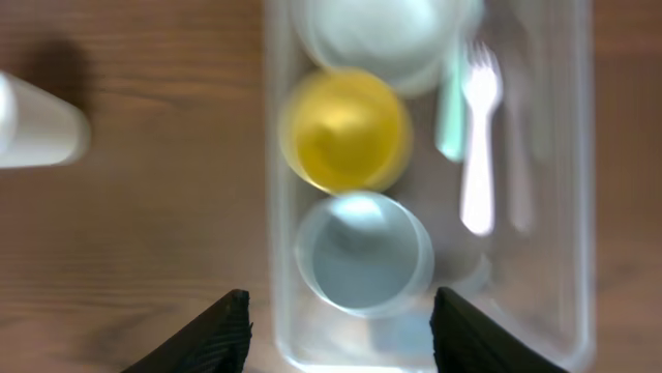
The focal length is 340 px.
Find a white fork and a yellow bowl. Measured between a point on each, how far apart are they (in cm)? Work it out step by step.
White fork: pixel (483, 89), depth ≈ 28.5 cm
Yellow bowl: pixel (345, 124), depth ≈ 26.5 cm
Difference across the image ≈ 12.3 cm
Depth difference = 28.5 - 26.5 = 2.0 cm
Distance = sqrt(difference across the image^2 + depth difference^2) = sqrt(12.3^2 + 2.0^2) = 12.5 cm
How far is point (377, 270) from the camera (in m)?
0.294
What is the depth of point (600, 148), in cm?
28.8
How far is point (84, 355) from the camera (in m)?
0.306
